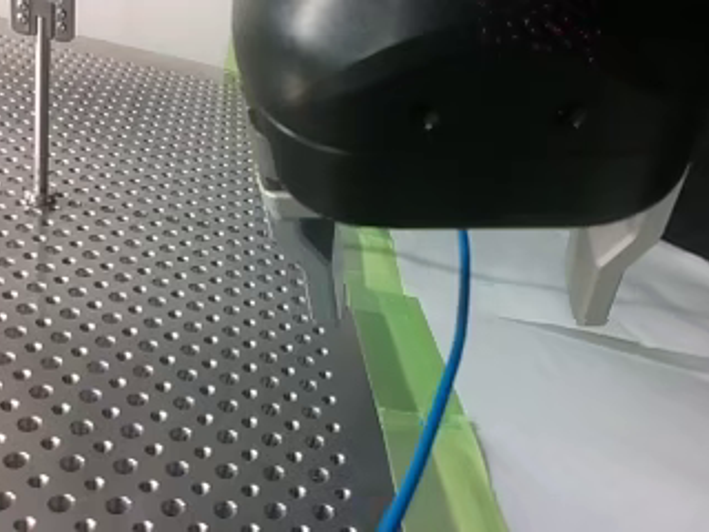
How much farther from the viewer is the spot at column 566, row 459 than the spot at column 67, row 446?
1: 12.1 centimeters
2: 6.8 centimeters
2
Farther one, the spot at column 7, row 233 or the spot at column 60, row 482?
1: the spot at column 60, row 482
2: the spot at column 7, row 233
2
Who's closer to the camera, the spot at column 468, row 506 or the spot at column 479, row 238?
1: the spot at column 468, row 506
2: the spot at column 479, row 238
1
How far away from the viewer does the spot at column 355, row 326 sit?
1: 83.1 centimeters
2: 9.9 centimeters
3: 40.9 centimeters
4: 20.1 centimeters
3
What distance is there between the spot at column 355, row 326 and the spot at column 479, row 238?
1: 22.7 centimeters
2: 12.6 centimeters
1
Now find how far the spot at column 566, row 459 is from the spot at column 468, row 506.
1: 7.8 centimeters
2: 4.7 centimeters
1
